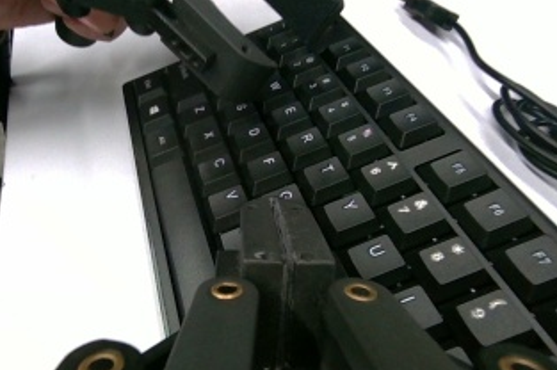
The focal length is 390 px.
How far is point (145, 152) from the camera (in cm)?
18.6
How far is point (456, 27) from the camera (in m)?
0.20
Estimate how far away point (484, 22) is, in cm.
21.2
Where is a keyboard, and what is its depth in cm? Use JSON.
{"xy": [342, 143], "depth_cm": 15.4}
